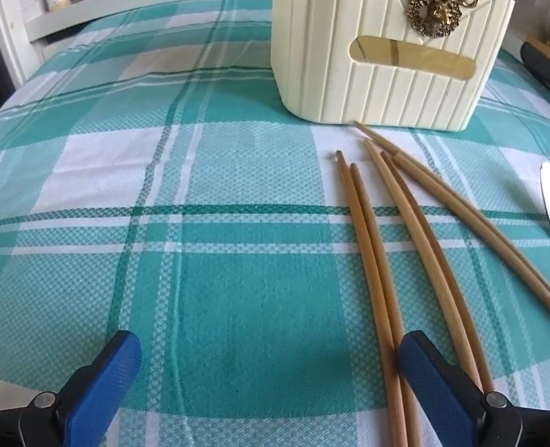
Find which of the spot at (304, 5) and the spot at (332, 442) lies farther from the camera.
the spot at (304, 5)
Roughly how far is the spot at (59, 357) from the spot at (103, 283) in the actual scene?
4.1 cm
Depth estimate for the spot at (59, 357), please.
10.1 cm
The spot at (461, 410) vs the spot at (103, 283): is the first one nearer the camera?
yep
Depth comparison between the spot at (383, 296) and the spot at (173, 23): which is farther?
the spot at (173, 23)
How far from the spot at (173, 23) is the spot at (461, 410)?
51.2 cm
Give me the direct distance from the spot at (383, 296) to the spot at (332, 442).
6.4 cm
